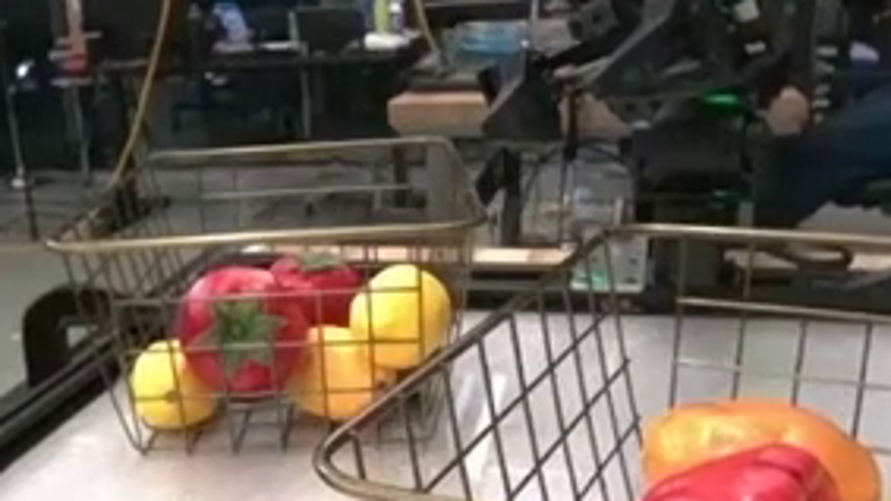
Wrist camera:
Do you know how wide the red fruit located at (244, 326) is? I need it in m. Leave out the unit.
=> 0.067
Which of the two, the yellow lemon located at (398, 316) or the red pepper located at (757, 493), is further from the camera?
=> yellow lemon
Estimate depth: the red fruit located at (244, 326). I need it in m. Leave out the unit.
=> 0.516
